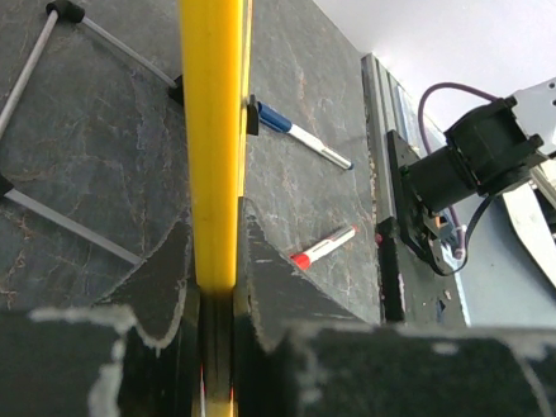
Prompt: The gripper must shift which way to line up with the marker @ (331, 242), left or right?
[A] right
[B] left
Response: [A]

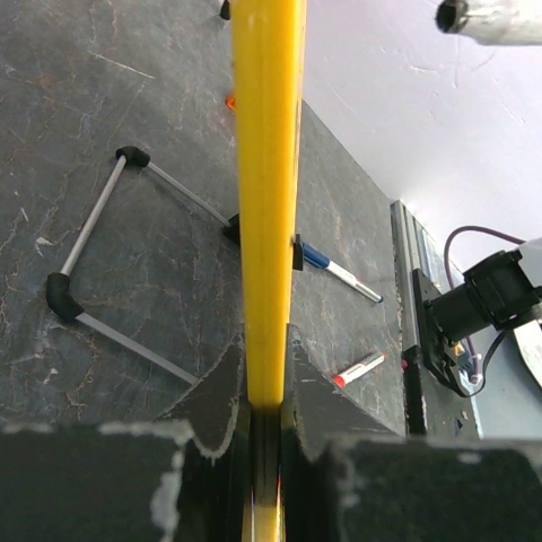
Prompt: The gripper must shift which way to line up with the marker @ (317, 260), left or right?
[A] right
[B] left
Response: [A]

